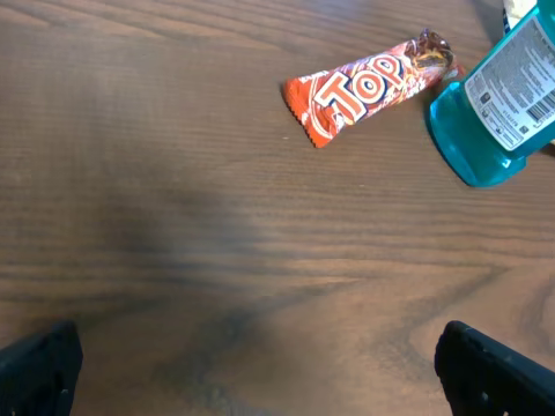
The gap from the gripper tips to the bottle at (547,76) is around 22.5 cm.
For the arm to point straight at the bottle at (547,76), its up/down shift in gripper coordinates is 4.7 cm up.
